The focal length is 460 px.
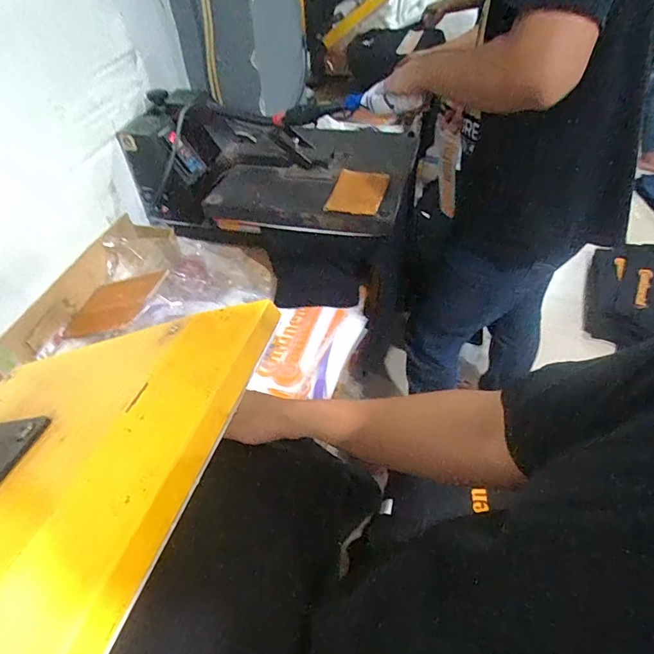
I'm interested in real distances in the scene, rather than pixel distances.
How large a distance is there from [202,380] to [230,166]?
82.4cm

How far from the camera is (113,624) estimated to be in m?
0.23

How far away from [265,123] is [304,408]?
716mm

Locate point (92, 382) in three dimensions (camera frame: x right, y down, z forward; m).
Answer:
(-0.188, 0.045, 0.366)

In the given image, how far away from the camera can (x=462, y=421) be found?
0.42 metres

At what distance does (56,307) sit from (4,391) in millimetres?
440

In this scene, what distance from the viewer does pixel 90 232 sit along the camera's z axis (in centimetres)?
92.7

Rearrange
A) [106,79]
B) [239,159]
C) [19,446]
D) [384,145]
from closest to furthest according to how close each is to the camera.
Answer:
[19,446] < [106,79] < [239,159] < [384,145]

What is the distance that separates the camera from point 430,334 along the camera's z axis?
116.7 centimetres

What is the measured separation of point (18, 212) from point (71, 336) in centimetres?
24.0

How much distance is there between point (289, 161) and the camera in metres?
1.00

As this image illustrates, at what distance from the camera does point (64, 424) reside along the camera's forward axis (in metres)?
0.33

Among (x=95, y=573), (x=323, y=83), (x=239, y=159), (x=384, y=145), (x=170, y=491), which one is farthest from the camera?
(x=323, y=83)

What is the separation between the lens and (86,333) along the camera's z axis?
86.1 cm

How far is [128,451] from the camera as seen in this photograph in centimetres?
27.8

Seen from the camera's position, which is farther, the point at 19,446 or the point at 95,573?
the point at 19,446

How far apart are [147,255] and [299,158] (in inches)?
15.39

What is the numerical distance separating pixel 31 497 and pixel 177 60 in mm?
1091

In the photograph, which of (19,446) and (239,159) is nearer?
(19,446)

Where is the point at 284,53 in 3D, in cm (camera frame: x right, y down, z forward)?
(-10.6, -68.0, 113.2)

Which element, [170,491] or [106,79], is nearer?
[170,491]

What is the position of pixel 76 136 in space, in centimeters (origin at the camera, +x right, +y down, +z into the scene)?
(-46.6, -35.5, 85.0)

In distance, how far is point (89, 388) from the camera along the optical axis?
0.36 metres
